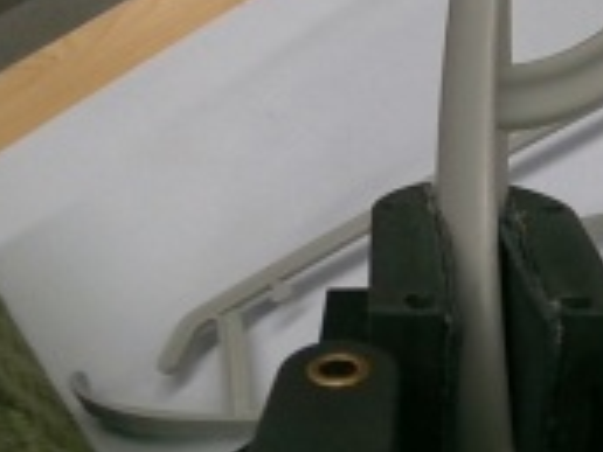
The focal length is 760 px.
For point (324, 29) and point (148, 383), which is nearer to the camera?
point (148, 383)

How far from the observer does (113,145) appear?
1.418 ft

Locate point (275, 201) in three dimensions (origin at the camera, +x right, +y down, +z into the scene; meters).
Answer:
(-0.012, -0.013, 0.387)

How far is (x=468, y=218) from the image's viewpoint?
0.280ft

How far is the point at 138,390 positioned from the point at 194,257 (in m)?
0.07

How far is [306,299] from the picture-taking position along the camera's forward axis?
0.35m

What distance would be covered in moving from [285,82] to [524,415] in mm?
376

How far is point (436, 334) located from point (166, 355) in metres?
0.27

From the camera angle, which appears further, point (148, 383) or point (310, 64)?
point (310, 64)

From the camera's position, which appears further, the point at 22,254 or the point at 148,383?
the point at 22,254

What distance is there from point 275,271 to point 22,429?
127 mm

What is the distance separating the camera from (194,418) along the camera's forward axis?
312 mm

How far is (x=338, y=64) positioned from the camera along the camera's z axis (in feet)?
1.44

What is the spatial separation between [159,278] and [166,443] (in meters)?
0.08

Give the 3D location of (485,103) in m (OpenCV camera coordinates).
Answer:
(0.023, -0.015, 0.092)

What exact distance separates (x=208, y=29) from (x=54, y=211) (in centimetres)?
15.1

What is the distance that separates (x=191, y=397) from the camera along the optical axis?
332 mm

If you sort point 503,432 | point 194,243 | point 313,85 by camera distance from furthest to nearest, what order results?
point 313,85 → point 194,243 → point 503,432

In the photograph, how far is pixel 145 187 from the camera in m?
0.41

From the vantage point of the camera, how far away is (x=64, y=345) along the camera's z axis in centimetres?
35.9

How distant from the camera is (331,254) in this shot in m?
0.35

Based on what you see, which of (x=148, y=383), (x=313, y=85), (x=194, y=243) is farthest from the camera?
(x=313, y=85)

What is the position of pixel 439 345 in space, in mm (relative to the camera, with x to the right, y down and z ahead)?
(14, 12, 74)
